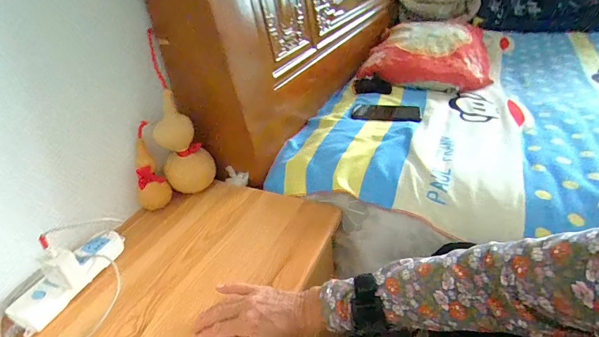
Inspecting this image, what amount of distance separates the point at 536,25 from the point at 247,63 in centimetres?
118.0

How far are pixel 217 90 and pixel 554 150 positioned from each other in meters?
0.698

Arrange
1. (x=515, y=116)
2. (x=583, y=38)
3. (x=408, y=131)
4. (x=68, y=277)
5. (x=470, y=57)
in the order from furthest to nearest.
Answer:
(x=583, y=38)
(x=470, y=57)
(x=515, y=116)
(x=408, y=131)
(x=68, y=277)

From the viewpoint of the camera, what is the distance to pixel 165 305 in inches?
19.13

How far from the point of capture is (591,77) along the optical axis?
970 mm

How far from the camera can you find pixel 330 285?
42.6cm

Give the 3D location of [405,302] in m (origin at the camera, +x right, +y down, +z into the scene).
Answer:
(0.115, 0.145, 0.369)

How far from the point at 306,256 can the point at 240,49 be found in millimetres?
488

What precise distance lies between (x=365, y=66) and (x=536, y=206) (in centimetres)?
64.3

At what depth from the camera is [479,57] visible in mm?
1019

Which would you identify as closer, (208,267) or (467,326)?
(467,326)

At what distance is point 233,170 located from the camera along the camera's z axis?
0.709 meters

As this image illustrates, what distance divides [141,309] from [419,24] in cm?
126.1

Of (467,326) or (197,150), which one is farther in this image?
(197,150)

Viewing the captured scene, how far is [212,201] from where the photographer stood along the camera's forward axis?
65.8 centimetres

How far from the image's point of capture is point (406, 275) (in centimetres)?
38.3

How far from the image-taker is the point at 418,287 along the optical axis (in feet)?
1.206

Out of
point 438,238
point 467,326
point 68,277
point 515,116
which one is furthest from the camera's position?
point 515,116

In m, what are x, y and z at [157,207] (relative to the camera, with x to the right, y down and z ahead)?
(-0.274, 0.074, 0.655)

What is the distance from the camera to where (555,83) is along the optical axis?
947 mm

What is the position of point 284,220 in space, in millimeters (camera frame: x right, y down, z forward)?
(-28, 93, 614)

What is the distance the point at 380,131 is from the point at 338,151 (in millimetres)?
114

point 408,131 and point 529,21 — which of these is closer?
point 408,131
